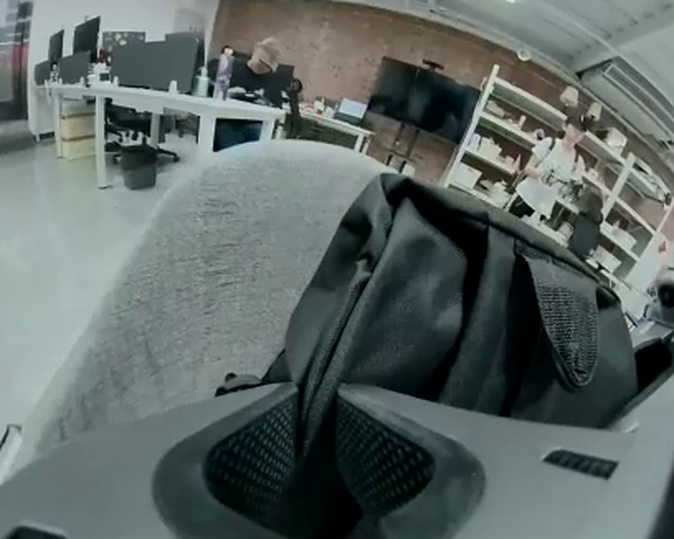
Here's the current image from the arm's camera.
- distance camera the brick wall at x=337, y=37
Use m.
- 2.76 meters
- What's the z-distance of pixel x=393, y=57 from the camera? Use m.
- 2.72 meters
- Quick one: pixel x=316, y=32 or pixel x=210, y=149, which is farther out from the camera?
- pixel x=316, y=32
- Is pixel x=294, y=126 farther from the camera than pixel x=230, y=136, or is it the other way around?
- pixel x=294, y=126
- i need the depth for pixel x=223, y=55
Use m.
- 0.80 meters
- Find the depth of pixel x=131, y=119. Use m.
- 1.68 meters
